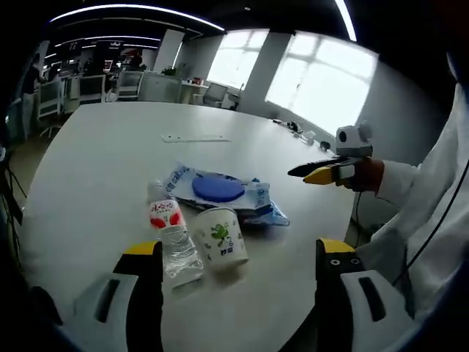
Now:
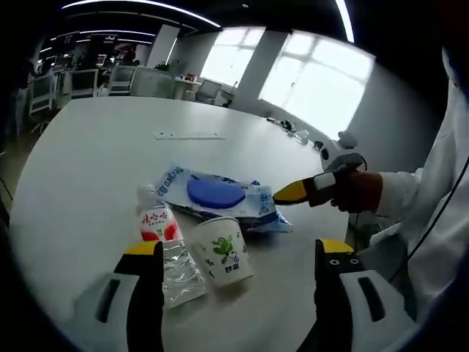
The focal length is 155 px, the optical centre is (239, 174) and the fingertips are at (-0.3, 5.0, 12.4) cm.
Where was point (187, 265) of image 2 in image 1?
[188, 246]
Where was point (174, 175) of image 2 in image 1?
[181, 173]
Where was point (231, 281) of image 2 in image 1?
[227, 264]
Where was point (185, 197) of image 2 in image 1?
[190, 192]
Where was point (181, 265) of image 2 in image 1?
[182, 246]
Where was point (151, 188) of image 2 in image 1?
[159, 184]
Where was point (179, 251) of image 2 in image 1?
[181, 235]
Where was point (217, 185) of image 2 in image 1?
[219, 182]
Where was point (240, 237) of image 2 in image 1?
[236, 225]
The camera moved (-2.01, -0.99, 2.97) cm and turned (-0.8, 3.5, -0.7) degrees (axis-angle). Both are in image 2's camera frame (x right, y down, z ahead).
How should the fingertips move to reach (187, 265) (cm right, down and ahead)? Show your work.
In image 1: (188, 246)
Lens distortion: too large to triangulate
Estimated depth ≈ 14.0 cm
Right of the camera ≈ -5.5 cm
Down from the camera ≈ 9.8 cm
Offset = (right, down, depth) - fingertips = (-5.5, 9.8, 14.0) - (-0.3, 5.0, 12.4) = (-5.2, 4.8, 1.6) cm
Between the fingers? no
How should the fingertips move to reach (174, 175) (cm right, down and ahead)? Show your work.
In image 1: (181, 173)
Lens distortion: small
Corrected for the turn = (181, 173) rotated by (0.8, -3.5, 0.7) degrees = (170, 170)
Disparity in y = 170 - 175 = -5 px, too small to triangulate
Estimated depth ≈ 29.0 cm
Right of the camera ≈ -12.9 cm
Down from the camera ≈ 0.1 cm
Offset = (right, down, depth) - fingertips = (-12.9, 0.1, 29.0) - (-0.3, 5.0, 12.4) = (-12.6, -4.9, 16.6) cm
Between the fingers? no
